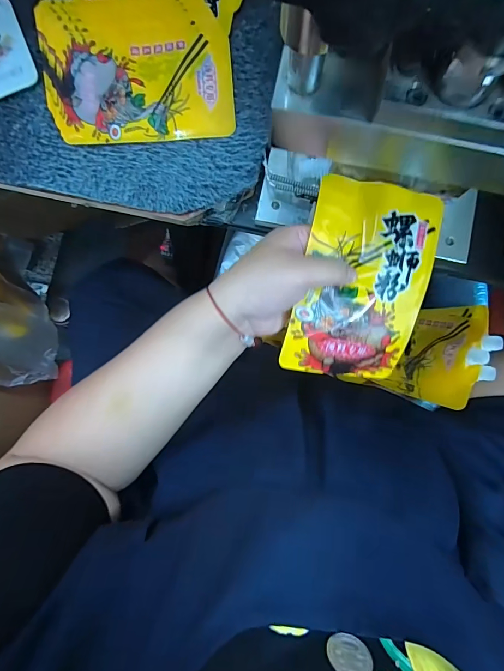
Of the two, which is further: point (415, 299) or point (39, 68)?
point (39, 68)

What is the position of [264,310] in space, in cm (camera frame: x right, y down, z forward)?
(1.1, -2.1, 30.0)

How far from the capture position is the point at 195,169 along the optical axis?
38.2 cm

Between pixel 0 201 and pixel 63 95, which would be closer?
pixel 63 95

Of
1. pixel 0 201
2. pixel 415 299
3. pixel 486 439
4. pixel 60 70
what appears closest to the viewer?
pixel 415 299

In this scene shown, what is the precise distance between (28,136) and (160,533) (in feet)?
1.329

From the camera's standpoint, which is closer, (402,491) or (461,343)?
(402,491)

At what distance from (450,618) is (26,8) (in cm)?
64.4

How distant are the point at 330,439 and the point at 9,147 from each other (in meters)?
0.448

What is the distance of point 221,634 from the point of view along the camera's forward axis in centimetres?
19.8

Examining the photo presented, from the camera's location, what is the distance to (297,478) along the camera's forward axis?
0.323m

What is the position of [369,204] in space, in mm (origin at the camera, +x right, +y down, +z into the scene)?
(104, -116, 324)

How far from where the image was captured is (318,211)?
318 millimetres

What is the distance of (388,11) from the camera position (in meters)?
0.117

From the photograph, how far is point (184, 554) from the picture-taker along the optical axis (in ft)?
0.795

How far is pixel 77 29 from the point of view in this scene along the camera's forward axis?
1.235ft

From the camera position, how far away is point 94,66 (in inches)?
14.92

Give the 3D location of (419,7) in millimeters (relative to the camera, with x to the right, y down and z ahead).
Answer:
(53, -104, 113)

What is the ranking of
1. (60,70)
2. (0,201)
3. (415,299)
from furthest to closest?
(0,201)
(60,70)
(415,299)

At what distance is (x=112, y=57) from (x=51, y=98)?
0.077 m

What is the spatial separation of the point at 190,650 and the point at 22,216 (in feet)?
3.471

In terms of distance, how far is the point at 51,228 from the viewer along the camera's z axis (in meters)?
1.023
